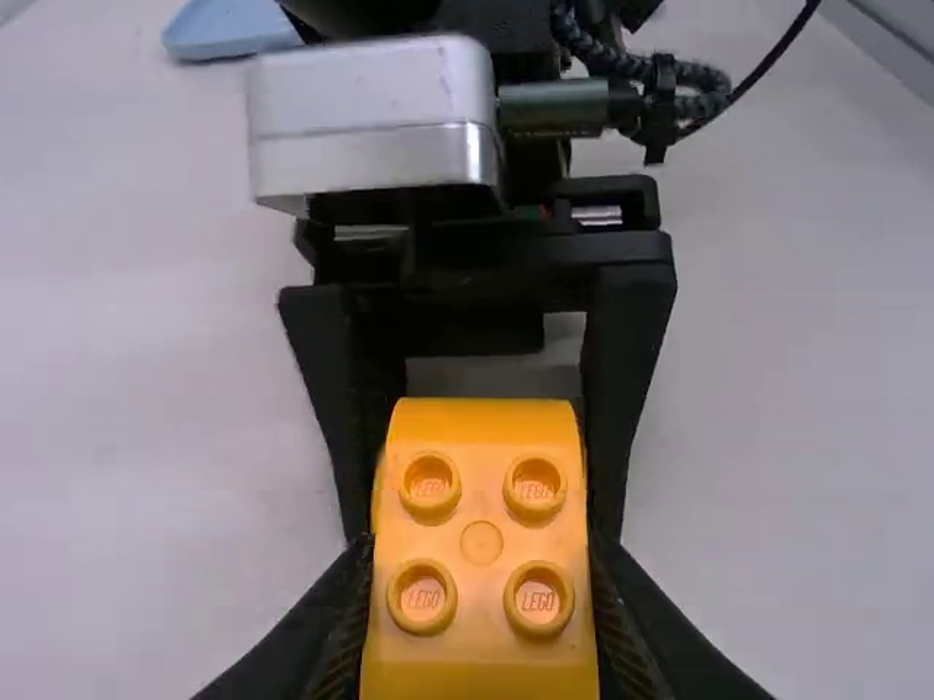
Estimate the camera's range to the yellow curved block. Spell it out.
Three inches.
